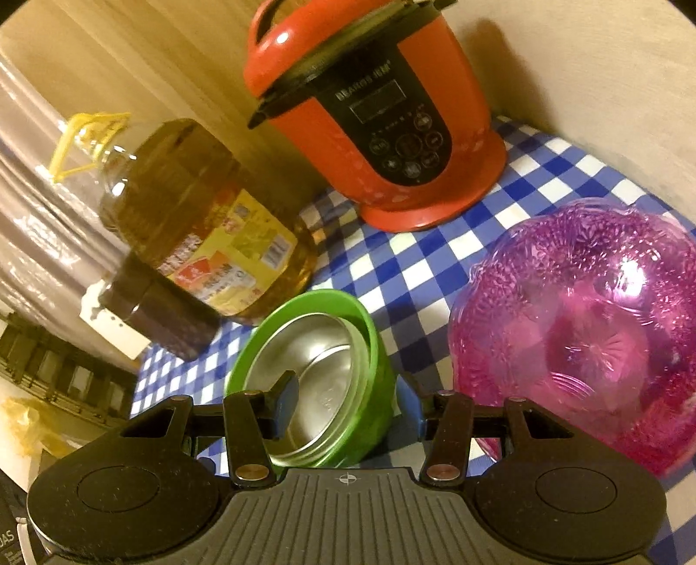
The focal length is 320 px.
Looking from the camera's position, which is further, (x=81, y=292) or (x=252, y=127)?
(x=81, y=292)

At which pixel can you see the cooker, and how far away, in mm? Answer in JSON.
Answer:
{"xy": [379, 122], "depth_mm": 235}

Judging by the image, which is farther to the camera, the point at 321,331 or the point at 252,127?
the point at 252,127

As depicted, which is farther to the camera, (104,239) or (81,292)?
(81,292)

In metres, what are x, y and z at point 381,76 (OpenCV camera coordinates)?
(0.026, -0.171, 0.205)

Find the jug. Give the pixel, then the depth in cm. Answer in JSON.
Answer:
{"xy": [205, 226], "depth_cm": 31.3}

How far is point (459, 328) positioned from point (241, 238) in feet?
0.82

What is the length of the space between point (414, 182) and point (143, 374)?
0.68 meters

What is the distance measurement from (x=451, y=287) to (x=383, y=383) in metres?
0.13

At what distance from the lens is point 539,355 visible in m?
0.19

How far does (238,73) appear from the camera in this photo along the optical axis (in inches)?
14.08

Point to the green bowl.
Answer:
(370, 348)

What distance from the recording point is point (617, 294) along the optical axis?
0.534 ft

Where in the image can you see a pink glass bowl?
(579,330)

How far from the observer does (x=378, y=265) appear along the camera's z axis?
354 millimetres

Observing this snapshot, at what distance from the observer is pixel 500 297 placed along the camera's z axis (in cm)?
20.3

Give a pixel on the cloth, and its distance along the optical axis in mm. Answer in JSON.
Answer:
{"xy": [435, 261], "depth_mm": 305}

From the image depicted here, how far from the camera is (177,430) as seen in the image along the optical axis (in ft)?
0.22

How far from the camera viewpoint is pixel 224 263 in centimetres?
34.1

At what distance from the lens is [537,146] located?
0.30 m

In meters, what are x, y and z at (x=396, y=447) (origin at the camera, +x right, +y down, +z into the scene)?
(0.037, 0.111, 0.225)

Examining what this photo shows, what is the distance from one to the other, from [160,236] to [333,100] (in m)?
0.22
